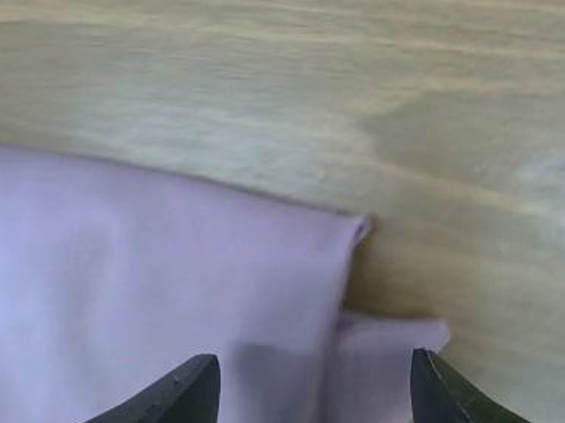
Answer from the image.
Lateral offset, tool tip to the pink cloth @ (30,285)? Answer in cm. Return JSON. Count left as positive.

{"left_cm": 8.2}

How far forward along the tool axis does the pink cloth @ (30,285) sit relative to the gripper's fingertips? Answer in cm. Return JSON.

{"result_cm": 2.8}

